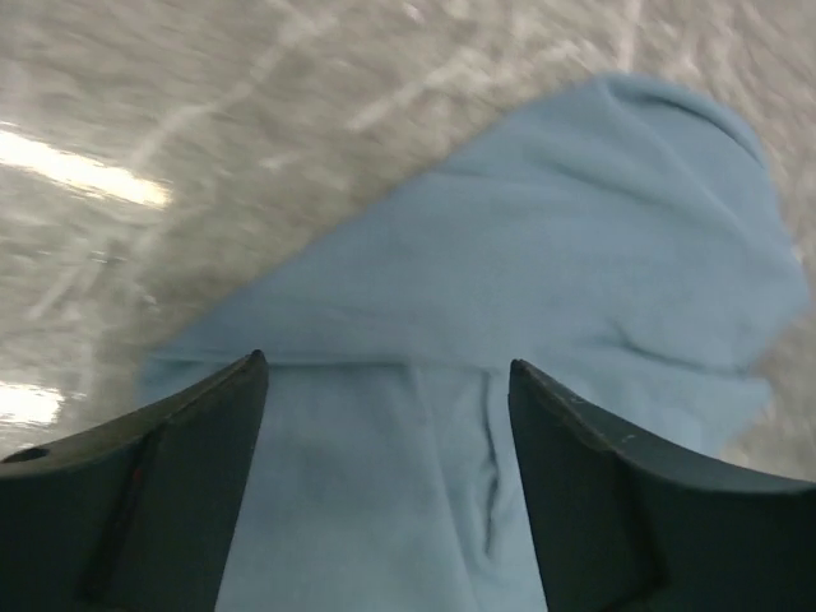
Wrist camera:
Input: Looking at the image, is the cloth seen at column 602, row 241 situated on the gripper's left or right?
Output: right
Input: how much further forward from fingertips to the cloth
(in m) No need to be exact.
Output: 0.13 metres
